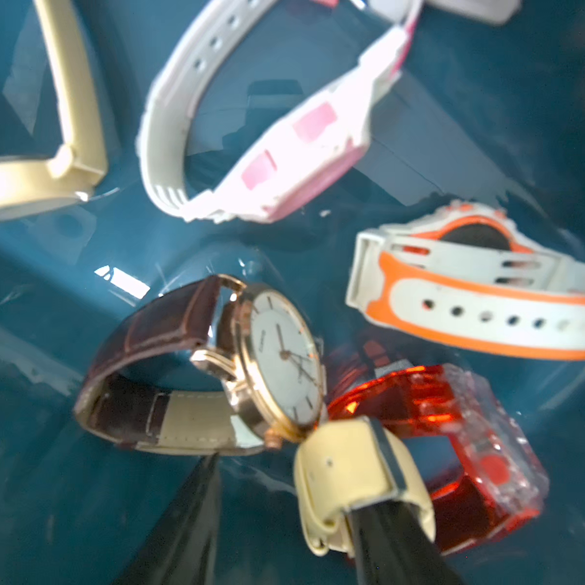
If the photo were cut along a vertical line running between the cream watch strap at <349, 466> and the brown-strapped gold watch at <222, 364>, which piece would hold the brown-strapped gold watch at <222, 364>, the left or right one? -> left
If the cream watch strap at <349, 466> tows the brown-strapped gold watch at <222, 364> behind it, which way is the pair heading in the image, right or left? -> right
